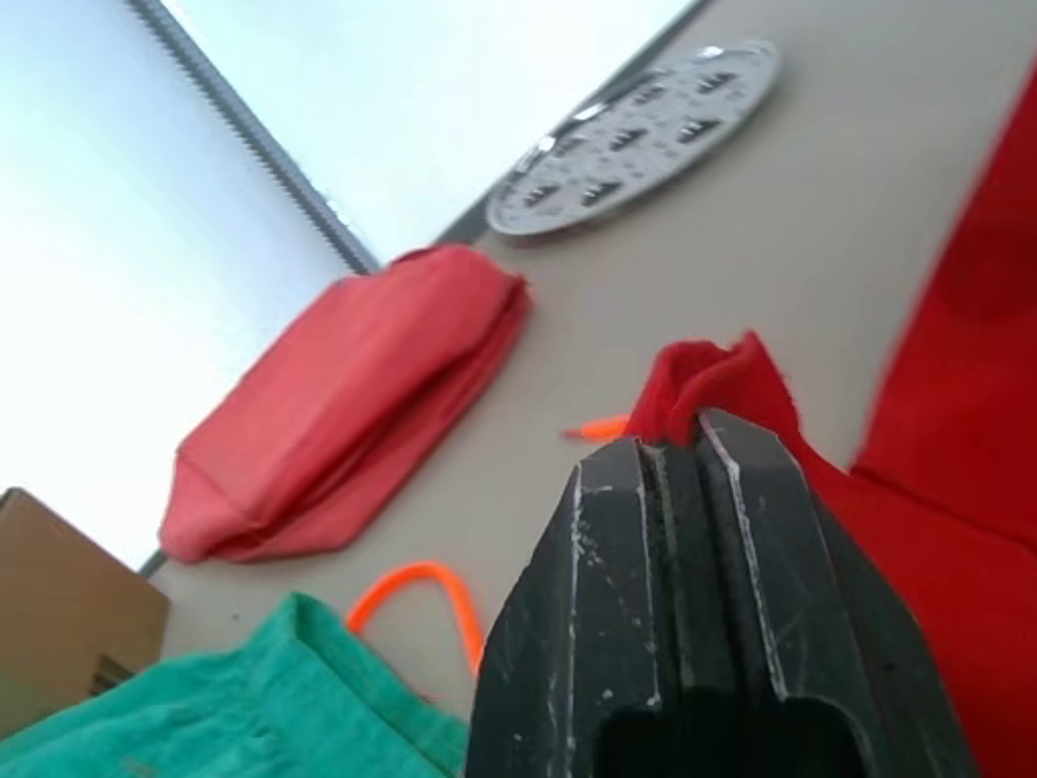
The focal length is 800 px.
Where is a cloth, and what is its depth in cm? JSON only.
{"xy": [325, 428], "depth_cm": 37.6}
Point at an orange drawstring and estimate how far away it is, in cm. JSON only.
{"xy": [410, 574], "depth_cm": 30.5}
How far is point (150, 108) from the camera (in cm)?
58.2
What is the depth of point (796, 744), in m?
0.056
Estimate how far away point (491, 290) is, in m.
0.410
